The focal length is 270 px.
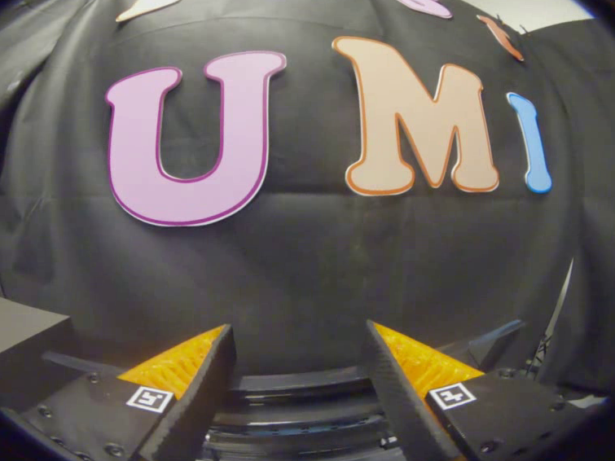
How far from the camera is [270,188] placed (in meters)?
0.37

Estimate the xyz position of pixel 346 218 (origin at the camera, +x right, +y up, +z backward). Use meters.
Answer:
(0.057, 0.020, -0.388)

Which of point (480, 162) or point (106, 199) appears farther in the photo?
point (480, 162)

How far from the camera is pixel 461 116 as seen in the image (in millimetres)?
389

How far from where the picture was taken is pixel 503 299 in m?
0.46

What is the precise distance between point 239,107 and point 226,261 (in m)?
0.26

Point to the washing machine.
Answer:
[298,420]

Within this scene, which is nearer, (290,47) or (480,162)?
(290,47)

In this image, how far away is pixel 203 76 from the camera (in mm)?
335

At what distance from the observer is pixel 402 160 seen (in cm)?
37.9

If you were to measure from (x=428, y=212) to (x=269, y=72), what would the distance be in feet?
1.19

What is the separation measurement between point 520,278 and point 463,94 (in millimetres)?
483

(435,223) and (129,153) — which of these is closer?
(129,153)

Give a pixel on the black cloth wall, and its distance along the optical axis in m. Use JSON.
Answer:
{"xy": [305, 265], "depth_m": 0.390}

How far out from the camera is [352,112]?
14.49 inches

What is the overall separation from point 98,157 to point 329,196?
39.7 centimetres

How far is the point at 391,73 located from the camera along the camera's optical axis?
355 millimetres

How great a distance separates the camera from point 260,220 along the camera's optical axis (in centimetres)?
37.4

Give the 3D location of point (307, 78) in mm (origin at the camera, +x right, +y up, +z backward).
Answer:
(1, 272, -353)
